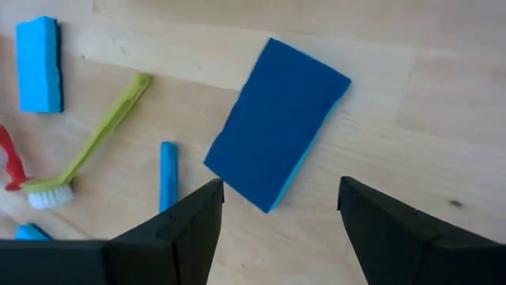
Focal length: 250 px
(1) how much distance between gripper fingers and the blue sponge at (276, 123)
Report lengths in cm. Digits only.
Solution: 7.3
